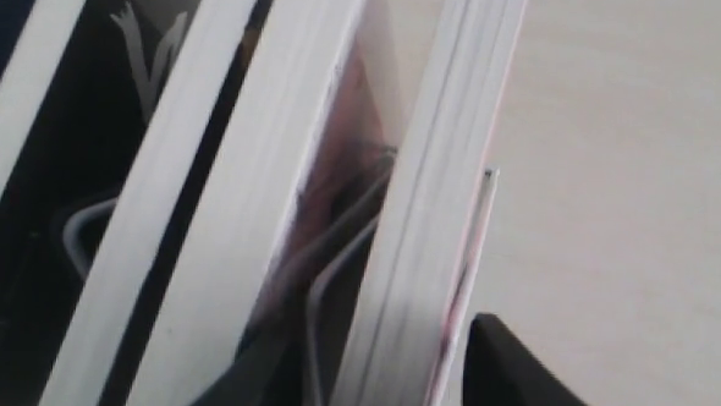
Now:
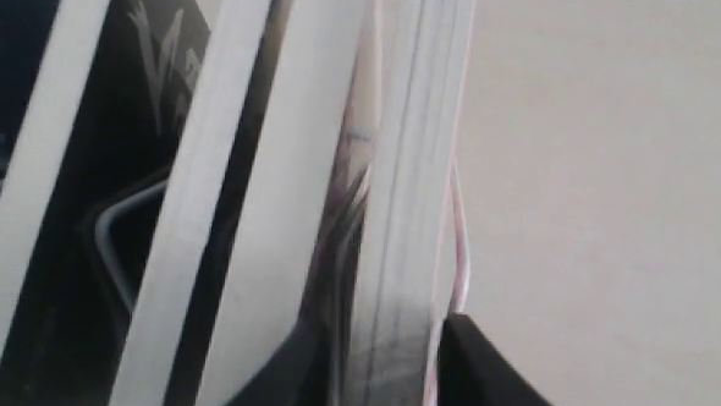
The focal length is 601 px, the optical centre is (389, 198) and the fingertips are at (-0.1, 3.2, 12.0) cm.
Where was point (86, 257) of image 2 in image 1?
[50, 261]
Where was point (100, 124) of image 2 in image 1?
[69, 129]
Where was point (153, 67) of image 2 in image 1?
[144, 74]
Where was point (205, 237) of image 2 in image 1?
[159, 238]
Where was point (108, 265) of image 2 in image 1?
[78, 270]
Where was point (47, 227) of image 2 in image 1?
[2, 226]
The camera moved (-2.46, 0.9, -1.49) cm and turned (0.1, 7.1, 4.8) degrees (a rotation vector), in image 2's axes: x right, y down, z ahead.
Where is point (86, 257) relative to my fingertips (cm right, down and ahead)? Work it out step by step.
In image 1: (50, 261)
Lens distortion: small
Without the rotation = (50, 261) rotated by (-0.1, -7.1, -4.8) degrees = (-49, 301)
Shift in x = -49 - 86 = -135 px
Pixels from centre = -49 - 389 = -438 px
Depth = (focal length · move right - pixels from centre · move ahead) / shift = (601 · (-2.46) - (-438) · (-1.49)) / (-135) = (-1478.46 - 652.62) / (-135) = -2131.08 / (-135) = 15.8 cm
Right of the camera = (x - centre x) · depth / focal length = (86 - 389) · 15.8 / 601 = -8.0 cm
Down from the camera = (y - centre y) · depth / focal length = (257 - 198) · 15.8 / 601 = 1.6 cm
From the fingertips = (right, down, depth) - fingertips = (-8.0, 1.6, 15.8) - (-0.1, 3.2, 12.0) = (-7.9, -1.6, 3.8) cm
Between the fingers? no
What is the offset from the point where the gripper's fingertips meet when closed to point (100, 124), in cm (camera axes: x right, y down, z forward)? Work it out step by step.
In image 1: (69, 129)
Lens distortion: small
Without the rotation = (69, 129) rotated by (-0.1, -7.1, -4.8) degrees = (-39, 157)
Shift in x = -39 - 100 = -139 px
Pixels from centre = -39 - 389 = -428 px
Depth = (focal length · move right - pixels from centre · move ahead) / shift = (601 · (-2.46) - (-428) · (-1.49)) / (-139) = (-1478.46 - 637.72) / (-139) = -2116.18 / (-139) = 15.2 cm
Right of the camera = (x - centre x) · depth / focal length = (100 - 389) · 15.2 / 601 = -7.3 cm
Down from the camera = (y - centre y) · depth / focal length = (124 - 198) · 15.2 / 601 = -1.9 cm
From the fingertips = (right, down, depth) - fingertips = (-7.3, -1.9, 15.2) - (-0.1, 3.2, 12.0) = (-7.2, -5.1, 3.2) cm
Between the fingers? no
